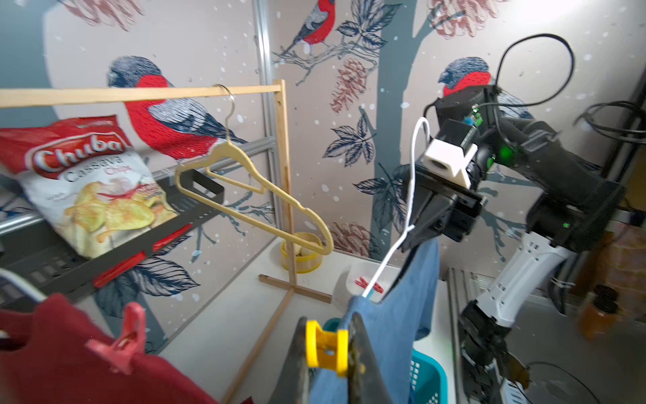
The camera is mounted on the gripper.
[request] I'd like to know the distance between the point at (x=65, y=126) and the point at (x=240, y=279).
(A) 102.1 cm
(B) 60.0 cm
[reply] (B) 60.0 cm
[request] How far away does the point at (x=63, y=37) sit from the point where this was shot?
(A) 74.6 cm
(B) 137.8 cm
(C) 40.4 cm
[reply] (C) 40.4 cm
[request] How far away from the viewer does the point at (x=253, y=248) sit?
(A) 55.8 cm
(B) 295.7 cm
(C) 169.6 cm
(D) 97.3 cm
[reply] (D) 97.3 cm
